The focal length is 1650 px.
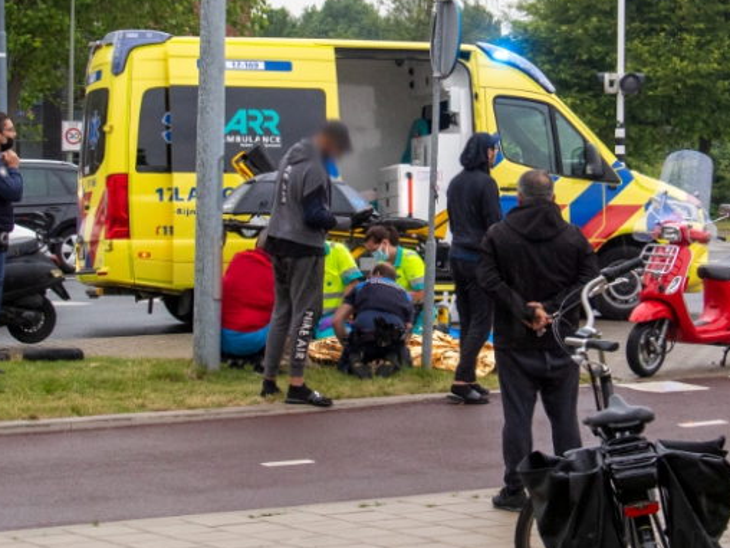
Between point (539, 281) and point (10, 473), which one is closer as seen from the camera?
point (539, 281)

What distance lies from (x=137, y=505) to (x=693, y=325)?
6456mm

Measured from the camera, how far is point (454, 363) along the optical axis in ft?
42.5

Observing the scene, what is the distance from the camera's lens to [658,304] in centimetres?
1310

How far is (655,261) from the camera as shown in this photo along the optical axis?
1315 centimetres

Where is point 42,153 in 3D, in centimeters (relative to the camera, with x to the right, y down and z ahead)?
(-1371, -513, 7029)

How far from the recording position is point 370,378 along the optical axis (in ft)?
40.4

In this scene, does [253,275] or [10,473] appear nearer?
[10,473]

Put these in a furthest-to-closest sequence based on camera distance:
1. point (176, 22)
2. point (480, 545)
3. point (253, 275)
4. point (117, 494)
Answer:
point (176, 22), point (253, 275), point (117, 494), point (480, 545)

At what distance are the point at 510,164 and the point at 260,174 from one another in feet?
10.1

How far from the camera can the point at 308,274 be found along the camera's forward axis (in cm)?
1112

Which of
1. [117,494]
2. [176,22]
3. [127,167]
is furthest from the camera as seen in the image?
[176,22]

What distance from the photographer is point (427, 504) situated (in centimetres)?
814

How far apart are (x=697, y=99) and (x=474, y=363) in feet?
118

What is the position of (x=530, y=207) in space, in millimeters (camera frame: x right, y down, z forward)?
(772, -308, 7683)

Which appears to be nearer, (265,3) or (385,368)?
(385,368)

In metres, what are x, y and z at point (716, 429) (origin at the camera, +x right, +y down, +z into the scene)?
(2.26, 1.00, 10.68)

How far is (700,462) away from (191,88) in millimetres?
10875

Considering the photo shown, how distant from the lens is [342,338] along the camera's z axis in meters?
12.6

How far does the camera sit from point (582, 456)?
199 inches

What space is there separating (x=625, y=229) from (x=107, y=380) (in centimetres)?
729

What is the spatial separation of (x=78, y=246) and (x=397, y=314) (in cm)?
467

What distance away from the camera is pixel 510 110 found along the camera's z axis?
55.9ft
